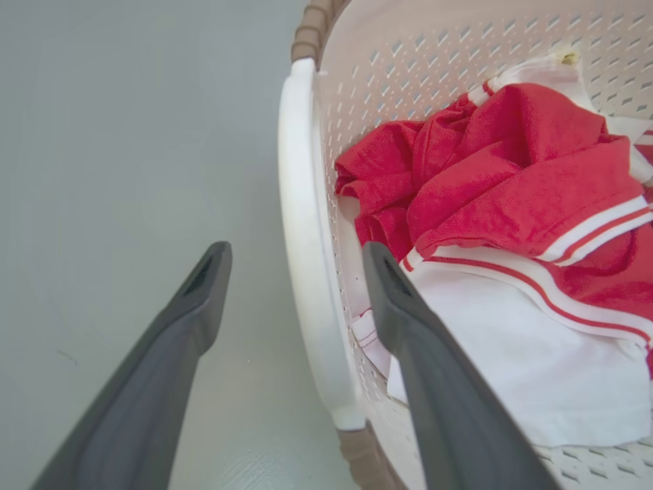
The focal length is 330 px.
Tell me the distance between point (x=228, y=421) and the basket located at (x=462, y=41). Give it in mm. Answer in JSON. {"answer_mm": 257}
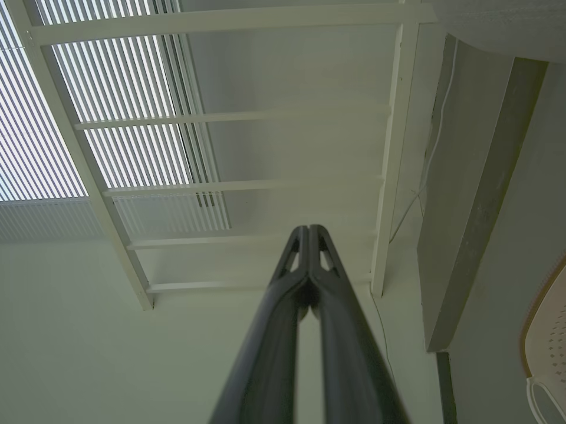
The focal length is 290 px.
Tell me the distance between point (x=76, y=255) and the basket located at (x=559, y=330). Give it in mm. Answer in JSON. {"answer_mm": 1424}
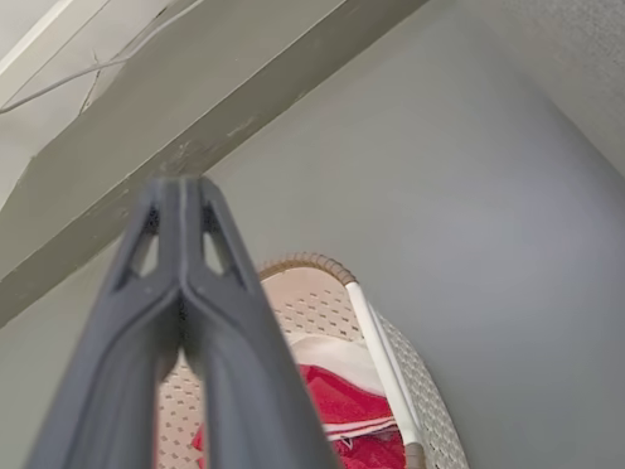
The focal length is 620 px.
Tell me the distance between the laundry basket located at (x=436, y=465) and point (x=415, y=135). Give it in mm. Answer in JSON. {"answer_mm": 344}
